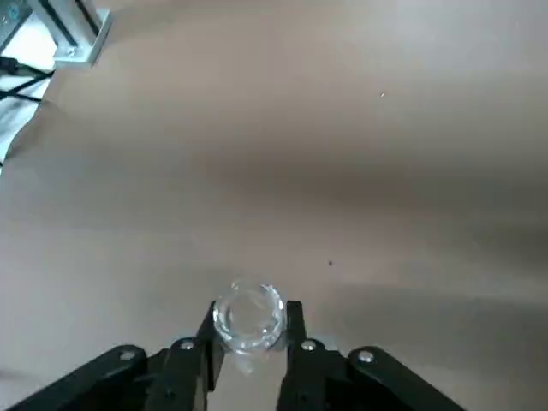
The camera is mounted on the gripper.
measured depth of the sample vial at (x=248, y=317): 0.130 m
measured depth of the surface at (x=380, y=154): 0.291 m
measured depth of the surface at (x=476, y=367): 0.222 m
measured depth of the surface at (x=135, y=286): 0.255 m
measured depth of the surface at (x=34, y=252): 0.270 m
measured depth of the surface at (x=30, y=389): 0.231 m
the surface at (x=342, y=66) range from camera: 0.334 m
the surface at (x=302, y=383) depth (from camera): 0.082 m
